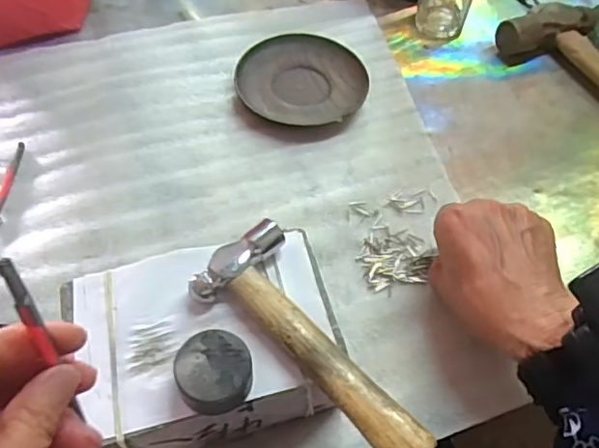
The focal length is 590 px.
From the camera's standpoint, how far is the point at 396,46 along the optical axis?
1.909 ft

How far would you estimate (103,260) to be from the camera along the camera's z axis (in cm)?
41.2

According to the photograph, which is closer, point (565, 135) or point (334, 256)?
point (334, 256)

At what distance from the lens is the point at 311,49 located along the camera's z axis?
21.35 inches

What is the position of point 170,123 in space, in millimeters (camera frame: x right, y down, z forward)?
(-107, -83, 486)

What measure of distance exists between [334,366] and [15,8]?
449mm

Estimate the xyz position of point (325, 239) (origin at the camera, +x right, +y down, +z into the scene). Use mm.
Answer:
(19, 12, 430)

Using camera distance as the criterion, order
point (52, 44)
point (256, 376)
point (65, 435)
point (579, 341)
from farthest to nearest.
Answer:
point (52, 44), point (256, 376), point (579, 341), point (65, 435)

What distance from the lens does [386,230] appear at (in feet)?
1.440

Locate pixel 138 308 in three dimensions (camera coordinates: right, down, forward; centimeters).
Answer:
(-8.9, 4.7, 32.6)

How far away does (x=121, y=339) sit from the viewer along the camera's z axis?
1.036 feet

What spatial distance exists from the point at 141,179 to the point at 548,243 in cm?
29.2

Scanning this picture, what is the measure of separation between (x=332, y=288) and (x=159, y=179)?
0.160m

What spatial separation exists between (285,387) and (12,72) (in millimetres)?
396

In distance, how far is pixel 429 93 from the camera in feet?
1.752

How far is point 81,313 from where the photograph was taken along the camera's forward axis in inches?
12.80

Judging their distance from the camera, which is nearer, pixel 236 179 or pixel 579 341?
pixel 579 341

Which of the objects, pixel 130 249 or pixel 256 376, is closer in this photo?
pixel 256 376

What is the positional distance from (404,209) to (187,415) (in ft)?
0.763

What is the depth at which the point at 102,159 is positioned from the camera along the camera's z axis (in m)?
0.463

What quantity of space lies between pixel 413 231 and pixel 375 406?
0.181 meters

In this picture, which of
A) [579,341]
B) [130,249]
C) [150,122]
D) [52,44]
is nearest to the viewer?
[579,341]

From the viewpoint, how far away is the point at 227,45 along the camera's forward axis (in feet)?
1.837
